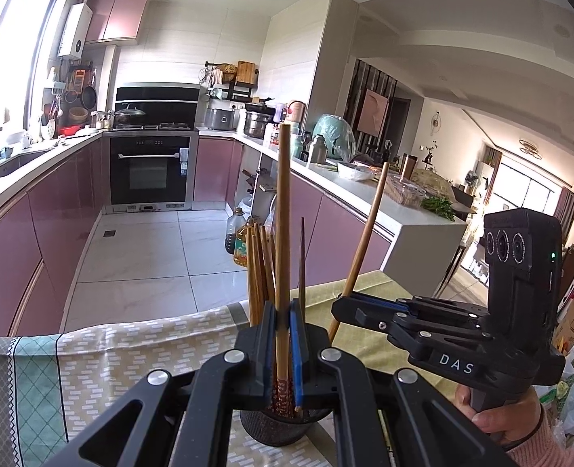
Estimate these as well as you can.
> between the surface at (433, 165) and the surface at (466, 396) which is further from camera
surface at (433, 165)
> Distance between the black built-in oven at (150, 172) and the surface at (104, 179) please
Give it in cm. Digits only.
46
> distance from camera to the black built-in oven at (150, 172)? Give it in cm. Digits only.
199
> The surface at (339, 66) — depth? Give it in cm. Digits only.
160
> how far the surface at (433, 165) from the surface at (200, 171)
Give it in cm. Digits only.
450
